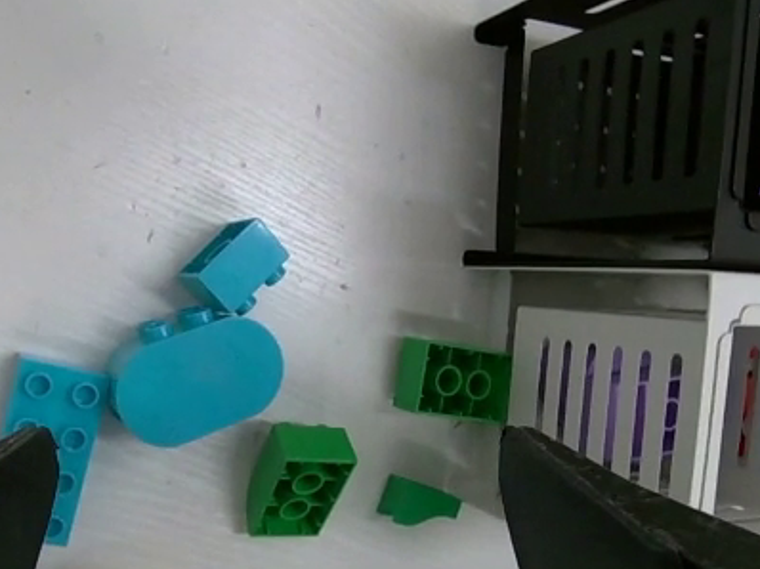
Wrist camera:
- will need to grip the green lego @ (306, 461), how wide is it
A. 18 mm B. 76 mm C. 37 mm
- C
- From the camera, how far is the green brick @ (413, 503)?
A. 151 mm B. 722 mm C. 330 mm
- C
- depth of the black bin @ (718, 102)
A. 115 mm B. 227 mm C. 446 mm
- B
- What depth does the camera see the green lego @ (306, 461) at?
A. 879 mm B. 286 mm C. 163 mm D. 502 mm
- B
